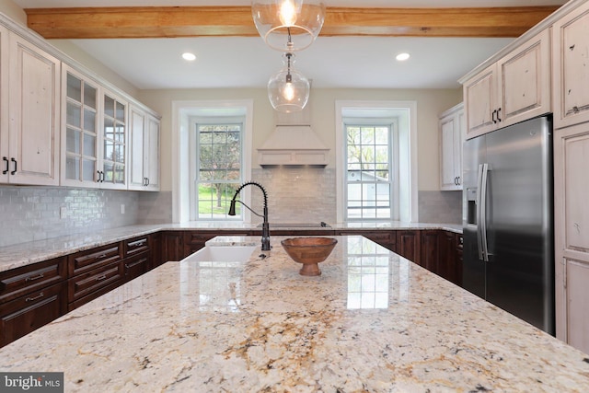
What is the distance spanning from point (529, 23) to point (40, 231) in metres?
4.47

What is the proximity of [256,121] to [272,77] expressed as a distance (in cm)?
213

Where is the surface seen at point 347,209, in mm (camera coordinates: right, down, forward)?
(817, 199, 4617)

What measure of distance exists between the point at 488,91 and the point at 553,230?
1306 mm

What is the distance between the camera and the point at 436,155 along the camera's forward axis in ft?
13.8

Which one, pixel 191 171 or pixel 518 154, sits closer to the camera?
pixel 518 154

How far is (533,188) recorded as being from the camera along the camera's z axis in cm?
198

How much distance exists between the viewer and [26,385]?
0.53m

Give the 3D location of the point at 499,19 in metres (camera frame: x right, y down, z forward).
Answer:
(1.70, -1.46, 2.48)

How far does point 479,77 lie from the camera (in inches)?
105

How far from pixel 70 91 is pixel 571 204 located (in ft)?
12.2

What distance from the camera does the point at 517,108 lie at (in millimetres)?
2219

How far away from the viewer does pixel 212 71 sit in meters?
3.61

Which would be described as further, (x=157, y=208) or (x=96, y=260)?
(x=157, y=208)

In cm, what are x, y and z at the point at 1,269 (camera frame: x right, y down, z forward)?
(-156, 39, 159)

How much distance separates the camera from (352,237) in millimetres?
2359

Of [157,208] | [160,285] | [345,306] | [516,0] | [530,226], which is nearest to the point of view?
[345,306]

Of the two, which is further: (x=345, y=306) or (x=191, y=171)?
(x=191, y=171)

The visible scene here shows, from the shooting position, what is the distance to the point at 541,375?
1.69ft

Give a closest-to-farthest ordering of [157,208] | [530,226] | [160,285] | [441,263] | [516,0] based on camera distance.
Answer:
[160,285] < [530,226] < [516,0] < [441,263] < [157,208]

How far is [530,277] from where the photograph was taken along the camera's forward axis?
2006 millimetres

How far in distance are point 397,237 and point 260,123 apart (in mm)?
2343

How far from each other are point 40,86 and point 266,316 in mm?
2500
